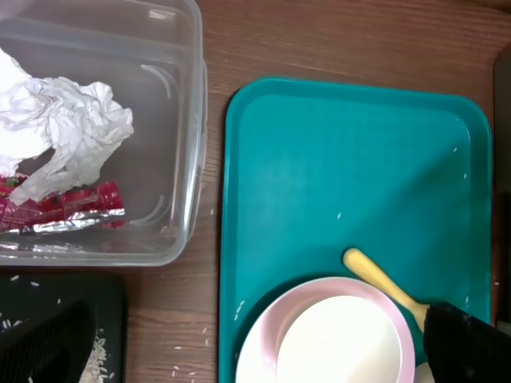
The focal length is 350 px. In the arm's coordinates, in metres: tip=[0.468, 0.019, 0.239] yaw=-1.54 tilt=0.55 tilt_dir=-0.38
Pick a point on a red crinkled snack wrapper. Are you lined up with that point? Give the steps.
Red crinkled snack wrapper: pixel (19, 207)
Going straight down, the gripper lands at: (199, 237)
Gap right in the picture ≈ -0.141 m
Gap up in the picture ≈ 0.027 m
Picture right, in the arm's axes = (cos(yaw), sin(yaw)) = (cos(-1.54), sin(-1.54)) = (0.031, -1.000)
Picture up, in the arm's axes = (-sin(yaw), cos(yaw)) = (1.000, 0.031)
Move = gap right · picture right + gap up · picture up = -0.141 · (0.031, -1.000) + 0.027 · (1.000, 0.031) = (0.023, 0.142) m
Target = tip + move = (0.468, 0.019) + (0.023, 0.142) = (0.491, 0.161) m
Distance to move = √(0.023² + 0.142²) = 0.144 m
Lined up (within 0.02 m)? 0.144 ≥ 0.02, so no
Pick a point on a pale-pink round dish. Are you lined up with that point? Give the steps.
Pale-pink round dish: pixel (341, 335)
Going straight down, the gripper lands at: (199, 237)
Gap right in the picture ≈ 0.144 m
Gap up in the picture ≈ -0.101 m
Picture right, in the arm's axes = (cos(yaw), sin(yaw)) = (cos(-1.54), sin(-1.54)) = (0.031, -1.000)
Picture up, in the arm's axes = (-sin(yaw), cos(yaw)) = (1.000, 0.031)
Move = gap right · picture right + gap up · picture up = 0.144 · (0.031, -1.000) + (-0.101) · (1.000, 0.031) = (-0.097, -0.147) m
Target = tip + move = (0.468, 0.019) + (-0.097, -0.147) = (0.371, -0.128) m
Distance to move = √((-0.097)² + (-0.147)²) = 0.176 m
Lined up (within 0.02 m)? 0.176 ≥ 0.02, so no
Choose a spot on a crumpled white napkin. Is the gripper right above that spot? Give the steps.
Crumpled white napkin: pixel (19, 101)
Going straight down, the gripper lands at: (199, 237)
Gap right in the picture ≈ -0.146 m
Gap up in the picture ≈ 0.112 m
Picture right, in the arm's axes = (cos(yaw), sin(yaw)) = (cos(-1.54), sin(-1.54)) = (0.031, -1.000)
Picture up, in the arm's axes = (-sin(yaw), cos(yaw)) = (1.000, 0.031)
Move = gap right · picture right + gap up · picture up = -0.146 · (0.031, -1.000) + 0.112 · (1.000, 0.031) = (0.107, 0.149) m
Target = tip + move = (0.468, 0.019) + (0.107, 0.149) = (0.575, 0.168) m
Distance to move = √(0.107² + 0.149²) = 0.183 m
Lined up (within 0.02 m)? 0.183 ≥ 0.02, so no
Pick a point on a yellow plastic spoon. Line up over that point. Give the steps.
Yellow plastic spoon: pixel (382, 283)
Going straight down, the gripper lands at: (199, 237)
Gap right in the picture ≈ 0.190 m
Gap up in the picture ≈ -0.049 m
Picture right, in the arm's axes = (cos(yaw), sin(yaw)) = (cos(-1.54), sin(-1.54)) = (0.031, -1.000)
Picture up, in the arm's axes = (-sin(yaw), cos(yaw)) = (1.000, 0.031)
Move = gap right · picture right + gap up · picture up = 0.190 · (0.031, -1.000) + (-0.049) · (1.000, 0.031) = (-0.043, -0.192) m
Target = tip + move = (0.468, 0.019) + (-0.043, -0.192) = (0.425, -0.173) m
Distance to move = √((-0.043)² + (-0.192)²) = 0.197 m
Lined up before moving (within 0.02 m)? 0.197 ≥ 0.02, so no
